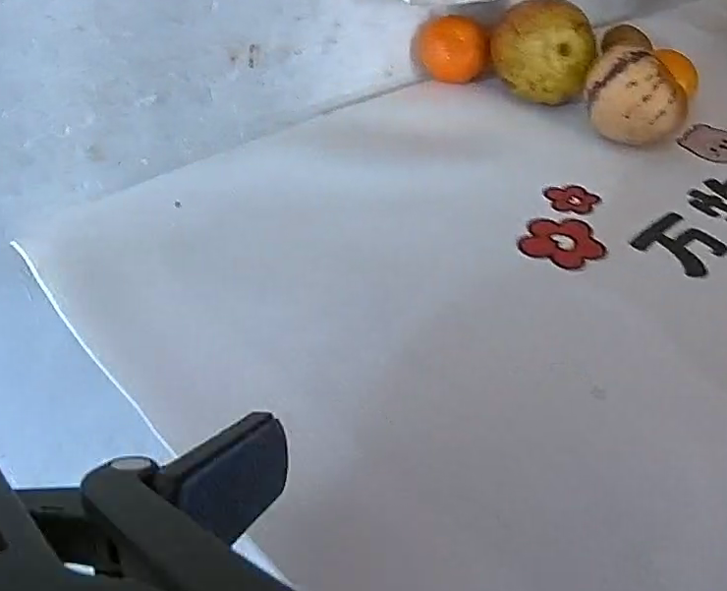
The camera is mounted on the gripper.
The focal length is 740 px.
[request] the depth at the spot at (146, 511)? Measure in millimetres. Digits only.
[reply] 87
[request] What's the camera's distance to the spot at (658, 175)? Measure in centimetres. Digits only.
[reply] 28.5
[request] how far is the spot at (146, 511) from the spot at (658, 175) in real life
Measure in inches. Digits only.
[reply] 10.3
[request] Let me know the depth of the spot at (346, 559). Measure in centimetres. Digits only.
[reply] 16.0
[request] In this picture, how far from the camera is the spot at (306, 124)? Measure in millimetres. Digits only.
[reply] 307
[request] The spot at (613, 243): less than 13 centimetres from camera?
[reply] no
